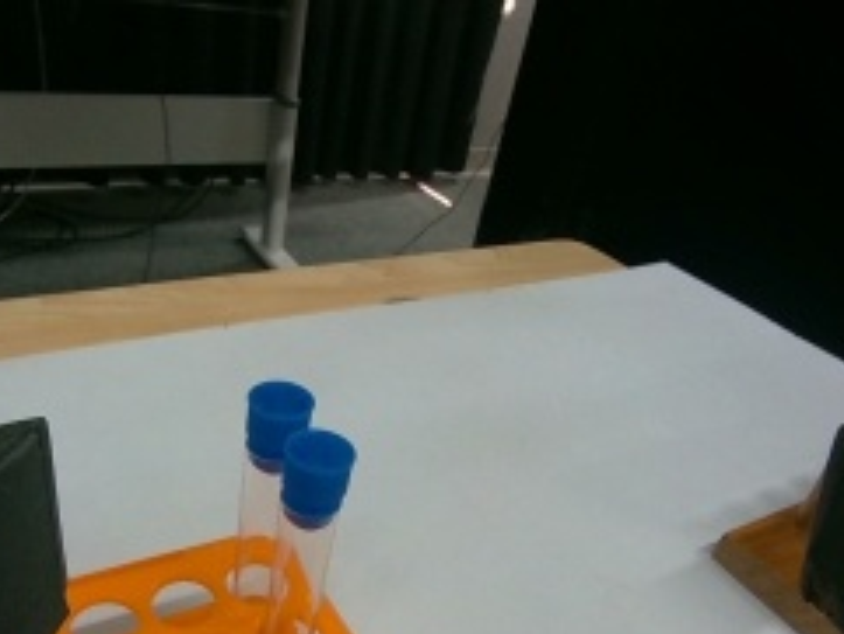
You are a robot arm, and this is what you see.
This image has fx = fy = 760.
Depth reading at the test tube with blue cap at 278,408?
About 18.6 cm
